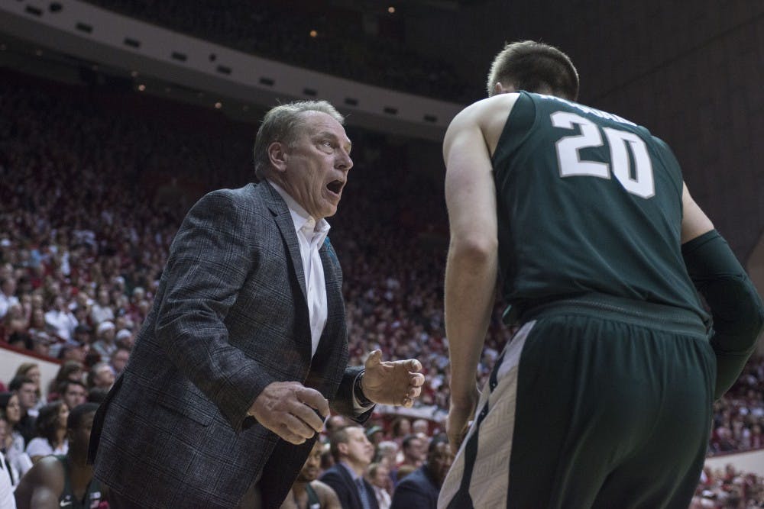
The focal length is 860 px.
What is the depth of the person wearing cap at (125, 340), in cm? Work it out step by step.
Edge pixels: (125, 328), (125, 350)
Actual size ≈ 22.7 cm
Apparent size = 350 - 328 = 22 px
Depth = focal length · actual size / apparent size = 860 · 22.7 / 22 = 887.4 cm
